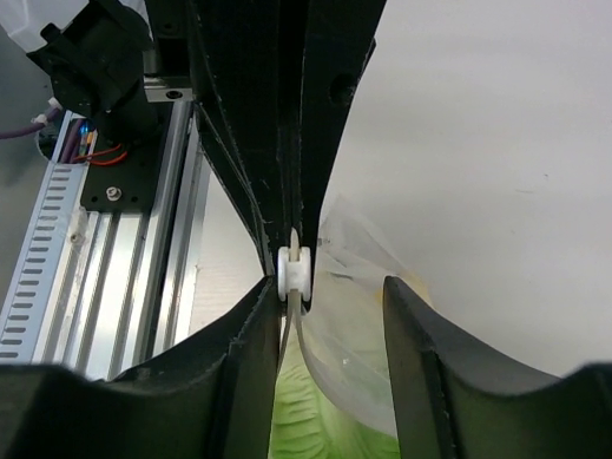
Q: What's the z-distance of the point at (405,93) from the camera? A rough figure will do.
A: approximately 50 cm
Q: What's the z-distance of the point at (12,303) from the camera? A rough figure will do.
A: approximately 43 cm
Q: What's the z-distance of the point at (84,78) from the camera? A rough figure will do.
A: approximately 37 cm
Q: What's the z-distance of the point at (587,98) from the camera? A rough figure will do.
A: approximately 48 cm
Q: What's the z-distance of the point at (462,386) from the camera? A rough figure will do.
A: approximately 6 cm
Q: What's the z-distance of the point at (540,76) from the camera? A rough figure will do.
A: approximately 50 cm
